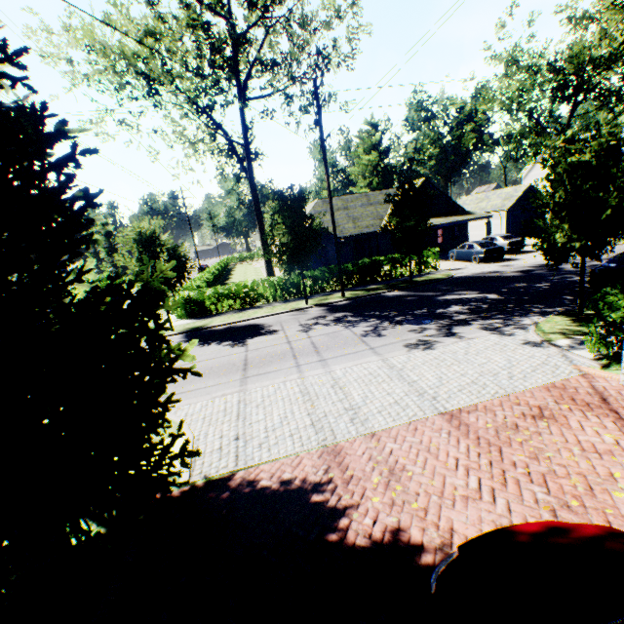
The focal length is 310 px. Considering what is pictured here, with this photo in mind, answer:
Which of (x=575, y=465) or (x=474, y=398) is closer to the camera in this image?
(x=575, y=465)

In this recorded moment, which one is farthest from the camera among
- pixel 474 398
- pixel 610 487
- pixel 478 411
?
pixel 474 398

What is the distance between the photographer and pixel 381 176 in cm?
6300

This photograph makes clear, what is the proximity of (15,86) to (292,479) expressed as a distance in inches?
265

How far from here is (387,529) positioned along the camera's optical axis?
415 centimetres

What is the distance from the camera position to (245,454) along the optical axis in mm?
6648

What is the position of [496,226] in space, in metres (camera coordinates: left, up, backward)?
(-21.71, 10.02, -36.66)

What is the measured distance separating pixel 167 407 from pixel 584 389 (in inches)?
337

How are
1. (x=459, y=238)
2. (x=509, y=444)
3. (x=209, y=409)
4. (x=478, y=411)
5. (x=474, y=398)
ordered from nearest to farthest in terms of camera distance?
(x=509, y=444) → (x=478, y=411) → (x=474, y=398) → (x=209, y=409) → (x=459, y=238)

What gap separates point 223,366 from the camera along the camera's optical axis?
38.6 feet

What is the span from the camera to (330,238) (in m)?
30.5

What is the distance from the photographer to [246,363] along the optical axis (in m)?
11.7

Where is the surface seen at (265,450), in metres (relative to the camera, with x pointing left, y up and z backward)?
(0.99, -2.97, -6.67)

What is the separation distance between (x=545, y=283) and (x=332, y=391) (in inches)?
551

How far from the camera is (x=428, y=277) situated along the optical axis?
21594 mm

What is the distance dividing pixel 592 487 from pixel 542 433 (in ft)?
4.73

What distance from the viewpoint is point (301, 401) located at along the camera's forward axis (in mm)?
8297

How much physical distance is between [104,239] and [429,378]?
85.9 meters

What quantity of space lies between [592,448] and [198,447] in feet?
24.4

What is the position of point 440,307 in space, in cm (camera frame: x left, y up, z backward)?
(-602, 21, -1464)

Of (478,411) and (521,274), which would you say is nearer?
(478,411)

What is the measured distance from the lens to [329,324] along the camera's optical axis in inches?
587

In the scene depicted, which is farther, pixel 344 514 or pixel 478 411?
pixel 478 411
